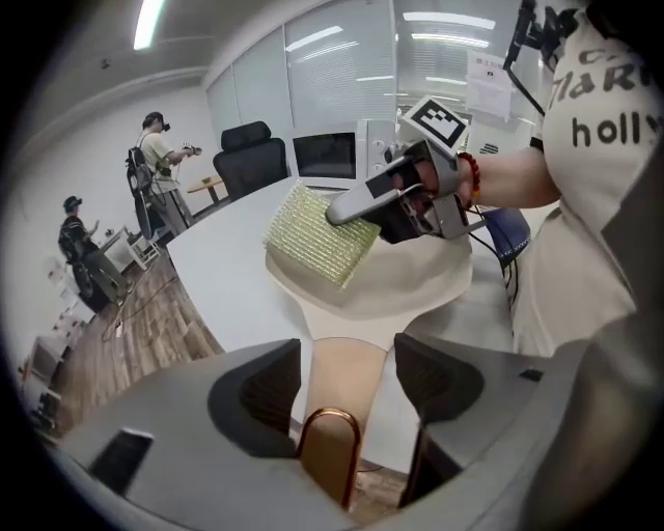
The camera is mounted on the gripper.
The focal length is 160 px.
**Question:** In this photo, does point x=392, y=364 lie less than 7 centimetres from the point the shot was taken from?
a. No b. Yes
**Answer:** a

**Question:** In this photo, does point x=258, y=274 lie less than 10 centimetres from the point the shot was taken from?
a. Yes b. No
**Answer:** b

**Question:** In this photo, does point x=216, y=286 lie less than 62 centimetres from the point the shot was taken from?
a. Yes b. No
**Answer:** a

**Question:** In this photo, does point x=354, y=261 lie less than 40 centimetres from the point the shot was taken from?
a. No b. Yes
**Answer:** b

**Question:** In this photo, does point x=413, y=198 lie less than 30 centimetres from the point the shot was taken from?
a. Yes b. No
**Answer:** a

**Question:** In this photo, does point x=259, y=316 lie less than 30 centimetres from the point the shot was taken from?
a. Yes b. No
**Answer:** a

